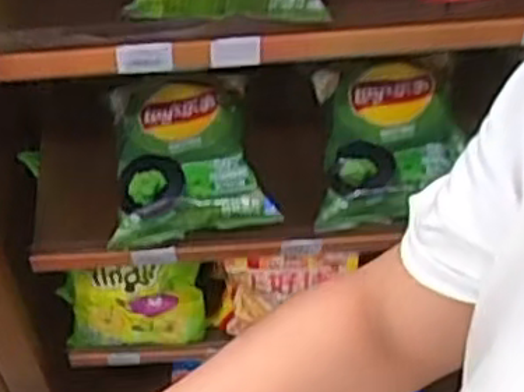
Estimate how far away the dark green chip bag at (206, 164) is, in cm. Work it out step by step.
Endpoints: (118, 214), (282, 214)
Real size ≈ 16.6 cm
Size in pixels = 282 - 118 = 164 px
Focal length ≈ 880 px
Distance from the camera = focal length · real size / size in pixels = 880 · 16.6 / 164 = 89.1 cm
